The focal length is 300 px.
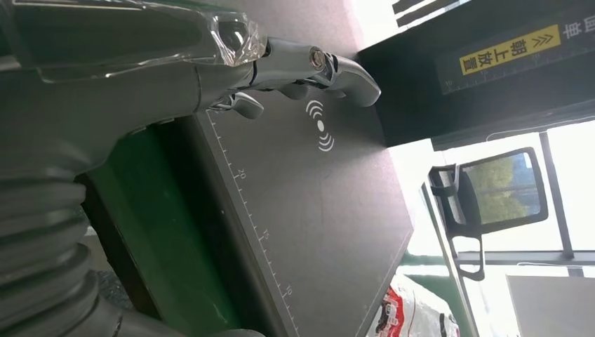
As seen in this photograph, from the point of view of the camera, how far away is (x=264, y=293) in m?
0.238
